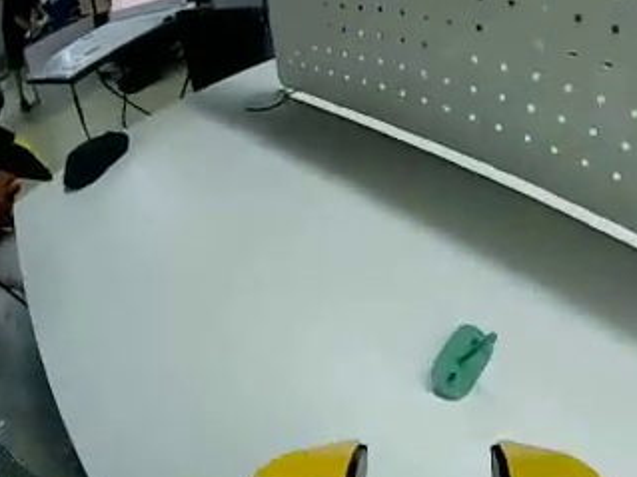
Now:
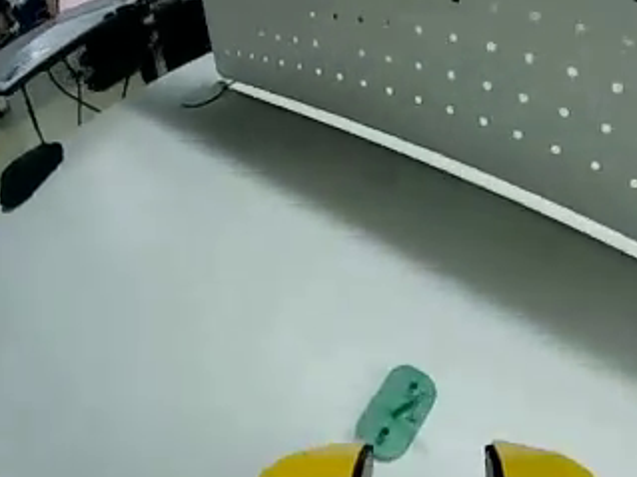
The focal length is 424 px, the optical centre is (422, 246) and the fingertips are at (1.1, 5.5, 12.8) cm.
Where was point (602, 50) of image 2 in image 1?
[623, 82]
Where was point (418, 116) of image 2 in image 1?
[468, 131]
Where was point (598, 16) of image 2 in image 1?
[620, 55]
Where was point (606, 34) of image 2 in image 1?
[626, 70]
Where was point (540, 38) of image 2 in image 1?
[573, 70]
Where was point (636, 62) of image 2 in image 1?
out of view
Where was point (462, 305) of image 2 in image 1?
[507, 285]
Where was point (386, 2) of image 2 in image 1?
[443, 31]
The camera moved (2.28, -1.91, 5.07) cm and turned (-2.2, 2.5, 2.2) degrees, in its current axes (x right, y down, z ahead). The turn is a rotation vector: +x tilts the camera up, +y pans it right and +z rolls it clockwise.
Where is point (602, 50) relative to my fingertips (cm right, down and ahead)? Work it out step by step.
Match in image 1: (623, 82)
Lens distortion: too large to triangulate
Depth by eye ≈ 18.5 cm
Right of the camera ≈ 9.1 cm
Down from the camera ≈ -10.0 cm
Offset = (right, down, depth) − fingertips = (9.1, -10.0, 18.5) − (1.1, 5.5, 12.8) = (8.0, -15.5, 5.7) cm
Between the fingers? no
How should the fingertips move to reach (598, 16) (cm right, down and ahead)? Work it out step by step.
Match in image 1: (620, 55)
Lens distortion: noticeable, but triangulation still works here
With the camera's turn undone = (620, 55) rotated by (2.2, -2.5, -2.2) degrees = (594, 32)
Parallax in y = 32 − 16 = 16 px
Pixels from centre = 32 − 246 = -214 px
Depth = (focal length × move down − pixels from centre × move ahead) ÷ parallax = (424 × (-1.91) − (-214) × 5.07) ÷ 16 = (-809.84 − (-1084.98)) ÷ 16 = 275.14 ÷ 16 = 17.2 cm
Right of the camera ≈ 8.5 cm
Down from the camera ≈ -11.3 cm
Offset = (right, down, depth) − fingertips = (8.5, -11.3, 17.2) − (1.1, 5.5, 12.8) = (7.4, -16.8, 4.4) cm
Between the fingers? no
